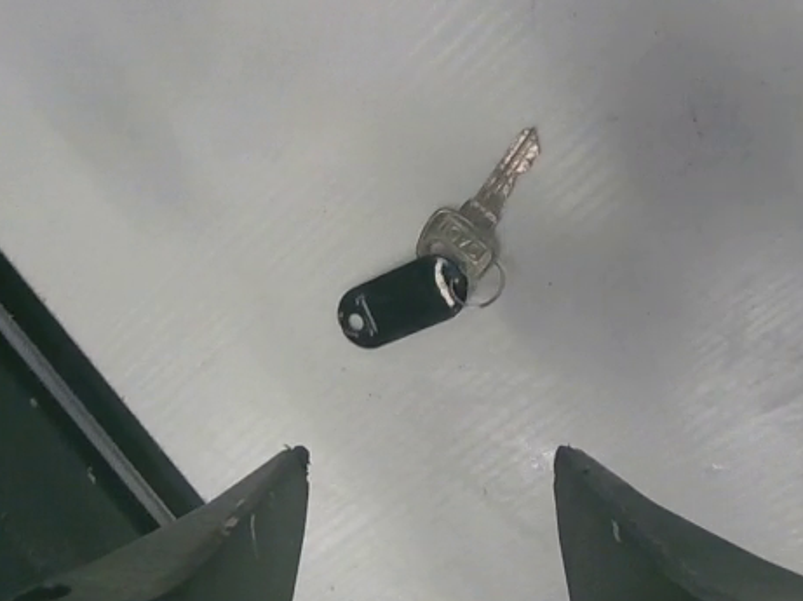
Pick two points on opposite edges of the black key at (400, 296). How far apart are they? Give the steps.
Actual span ≈ 2.0 cm
Endpoints: (390, 272), (415, 330)
Span in the image = √((415 - 390)² + (330 - 272)²) = 63 px
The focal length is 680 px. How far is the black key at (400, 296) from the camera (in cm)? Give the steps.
Depth = focal length × actual span / span in the image = 680 × 2.0 / 63 = 21.6 cm
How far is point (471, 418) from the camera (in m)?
0.233
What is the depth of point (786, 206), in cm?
18.8
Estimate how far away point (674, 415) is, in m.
0.213
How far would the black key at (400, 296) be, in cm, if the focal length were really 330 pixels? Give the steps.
Depth = focal length × actual span / span in the image = 330 × 2.0 / 63 = 10.5 cm
